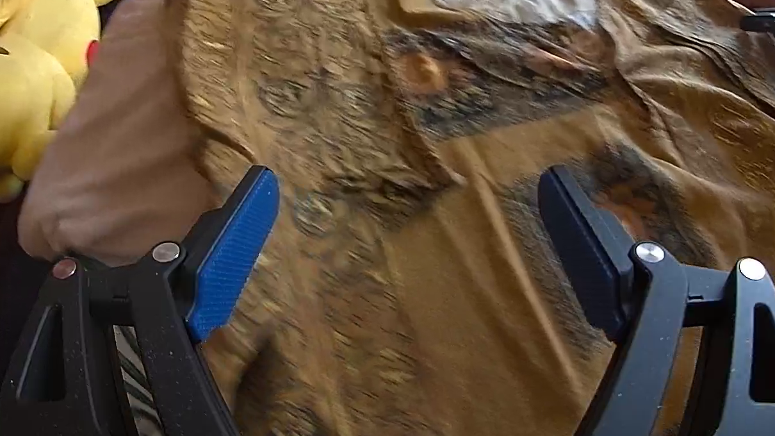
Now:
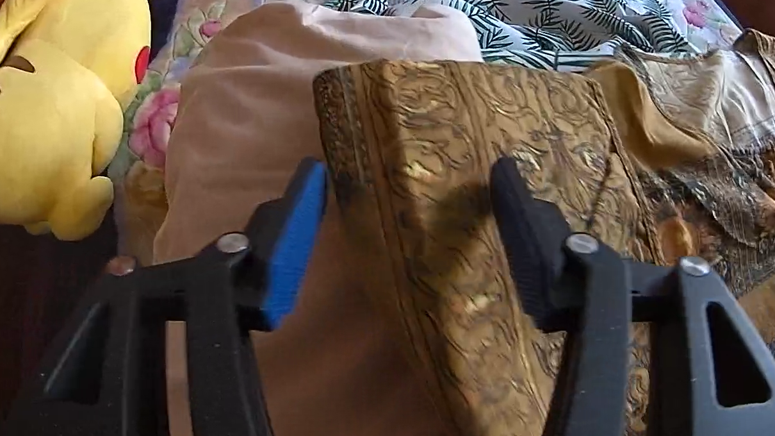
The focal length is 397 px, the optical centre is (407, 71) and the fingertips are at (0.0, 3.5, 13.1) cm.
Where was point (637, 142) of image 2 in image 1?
[396, 12]
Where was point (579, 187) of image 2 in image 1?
[314, 22]
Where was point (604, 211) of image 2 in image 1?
[334, 32]
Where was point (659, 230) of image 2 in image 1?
[401, 60]
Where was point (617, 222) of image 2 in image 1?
[347, 41]
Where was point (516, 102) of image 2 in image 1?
out of view
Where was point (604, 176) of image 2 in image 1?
[344, 20]
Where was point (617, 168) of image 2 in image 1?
[359, 17]
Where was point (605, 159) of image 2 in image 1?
[349, 12]
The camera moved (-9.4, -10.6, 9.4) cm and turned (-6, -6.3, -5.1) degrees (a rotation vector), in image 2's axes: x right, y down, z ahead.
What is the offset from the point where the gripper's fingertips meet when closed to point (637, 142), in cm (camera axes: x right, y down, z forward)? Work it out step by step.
Same point in image 1: (396, 12)
Lens distortion: too large to triangulate
Depth: about 18.1 cm
Right of the camera: about 12.1 cm
Down from the camera: about 3.7 cm
Offset = (right, down, depth) - fingertips = (12.1, 3.7, 18.1) - (0.0, 3.5, 13.1) = (12.1, 0.2, 5.0) cm
Would the fingertips close on that exact spot? no
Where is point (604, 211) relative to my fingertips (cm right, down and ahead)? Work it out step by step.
Same point in image 1: (334, 32)
Lens distortion: too large to triangulate
Depth: about 13.8 cm
Right of the camera: about 7.9 cm
Down from the camera: about 5.6 cm
Offset = (right, down, depth) - fingertips = (7.9, 5.6, 13.8) - (0.0, 3.5, 13.1) = (7.9, 2.1, 0.7) cm
Would the fingertips close on that exact spot? no
